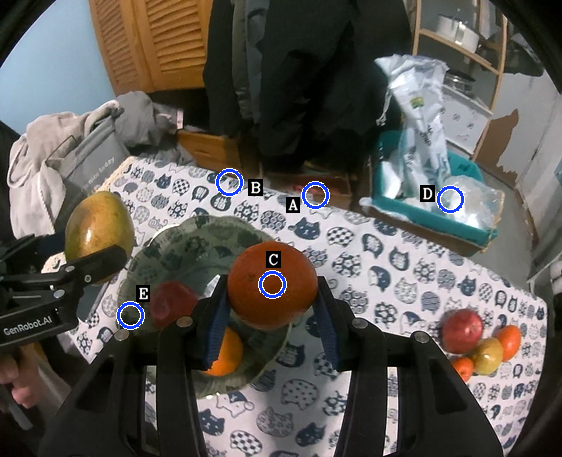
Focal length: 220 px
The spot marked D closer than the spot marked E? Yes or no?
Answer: no
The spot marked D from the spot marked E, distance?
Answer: approx 66.2cm
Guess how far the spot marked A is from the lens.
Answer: It's 66.3cm away.
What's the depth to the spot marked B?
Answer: It's about 38.1cm away.
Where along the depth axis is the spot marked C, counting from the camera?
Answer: 9.4cm or so.
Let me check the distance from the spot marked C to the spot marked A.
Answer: Around 59.7cm, point to point.
